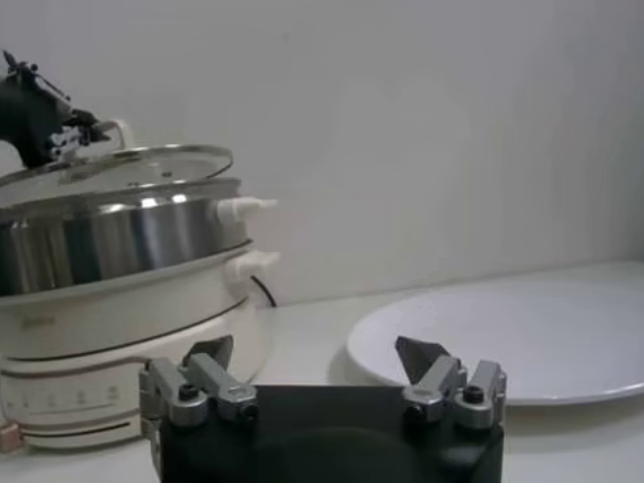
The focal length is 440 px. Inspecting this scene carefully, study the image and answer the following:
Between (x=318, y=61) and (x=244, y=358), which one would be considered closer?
(x=244, y=358)

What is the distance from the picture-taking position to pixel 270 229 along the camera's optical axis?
30.71 inches

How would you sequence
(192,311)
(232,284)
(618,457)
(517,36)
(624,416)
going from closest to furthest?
(618,457) < (624,416) < (192,311) < (232,284) < (517,36)

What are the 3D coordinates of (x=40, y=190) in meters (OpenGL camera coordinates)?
(-0.238, 0.042, -0.351)

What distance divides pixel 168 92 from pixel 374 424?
75.8 centimetres

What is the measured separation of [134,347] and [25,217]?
139 mm

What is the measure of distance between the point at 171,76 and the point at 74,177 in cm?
46.9

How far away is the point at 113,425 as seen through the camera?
0.359 metres

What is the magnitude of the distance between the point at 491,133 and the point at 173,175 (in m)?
0.546

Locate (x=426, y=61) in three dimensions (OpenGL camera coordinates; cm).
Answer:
(16.9, 29.3, -71.9)

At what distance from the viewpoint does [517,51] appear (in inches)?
27.87

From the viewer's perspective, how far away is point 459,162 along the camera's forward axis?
0.741 meters

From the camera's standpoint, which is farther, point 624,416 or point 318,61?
point 318,61

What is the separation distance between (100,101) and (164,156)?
49.8 cm

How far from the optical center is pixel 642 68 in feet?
2.299

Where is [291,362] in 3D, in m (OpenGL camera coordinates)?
(-0.036, -0.142, -0.506)

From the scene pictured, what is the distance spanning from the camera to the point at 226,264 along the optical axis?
0.426 metres

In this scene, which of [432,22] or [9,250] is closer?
[9,250]

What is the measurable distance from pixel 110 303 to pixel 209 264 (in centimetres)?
9.3

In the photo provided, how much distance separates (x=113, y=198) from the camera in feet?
1.154

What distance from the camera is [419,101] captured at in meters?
0.730

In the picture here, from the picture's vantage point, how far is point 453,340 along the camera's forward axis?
1.586 ft

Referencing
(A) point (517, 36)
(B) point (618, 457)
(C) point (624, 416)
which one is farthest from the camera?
(A) point (517, 36)
